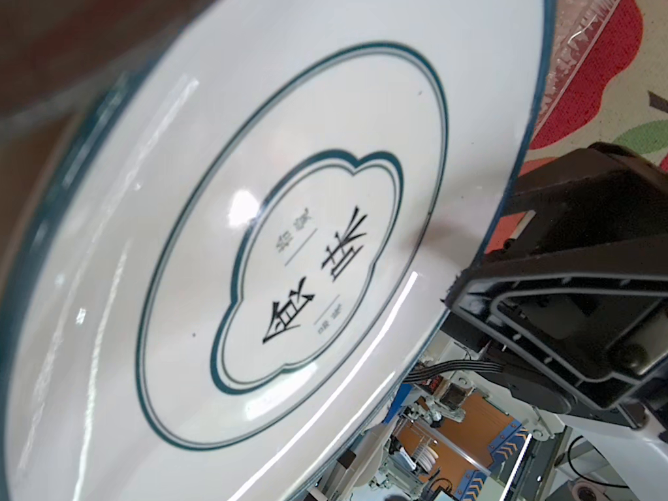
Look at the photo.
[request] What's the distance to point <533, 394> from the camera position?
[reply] Close to 22.0 cm.
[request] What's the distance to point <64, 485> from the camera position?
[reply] Close to 7.8 cm.
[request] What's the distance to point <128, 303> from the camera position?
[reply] Close to 7.5 cm.
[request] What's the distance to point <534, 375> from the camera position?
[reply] Close to 21.1 cm.
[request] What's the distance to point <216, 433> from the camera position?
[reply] Close to 13.1 cm.
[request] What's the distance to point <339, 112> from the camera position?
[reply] Close to 10.0 cm.
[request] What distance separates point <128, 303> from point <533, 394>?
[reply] It comes to 19.4 cm.
